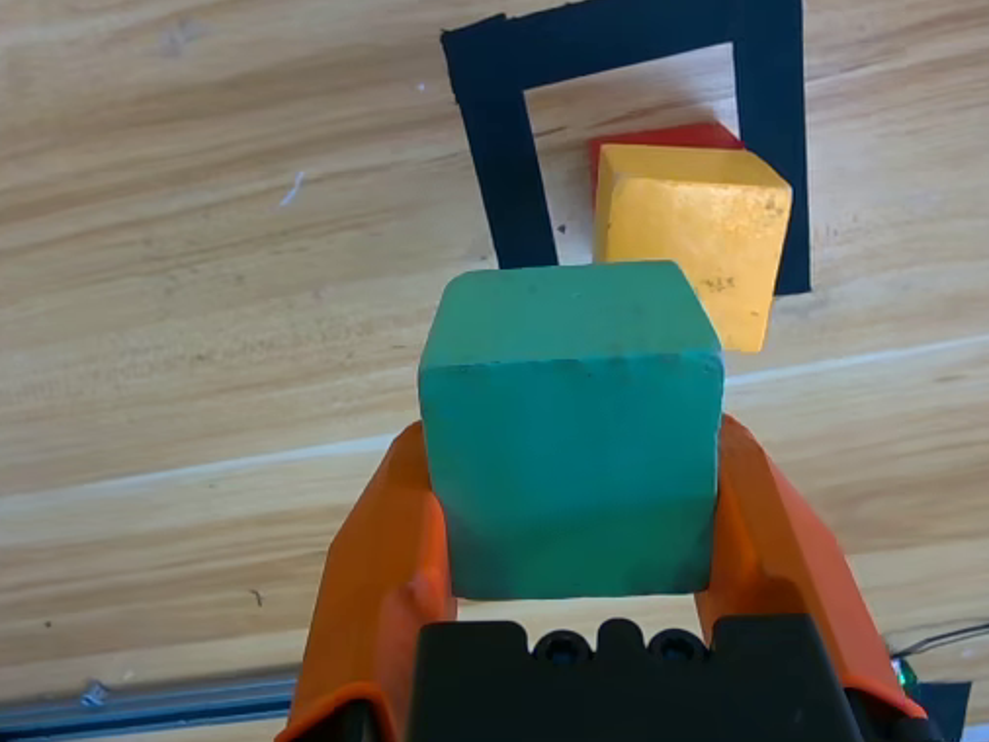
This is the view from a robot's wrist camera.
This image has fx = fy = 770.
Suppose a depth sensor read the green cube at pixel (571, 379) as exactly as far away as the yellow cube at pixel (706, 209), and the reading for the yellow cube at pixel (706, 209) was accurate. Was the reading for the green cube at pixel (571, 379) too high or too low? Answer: Too high.
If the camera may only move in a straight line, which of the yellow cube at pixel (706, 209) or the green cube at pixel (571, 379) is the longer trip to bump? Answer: The yellow cube.
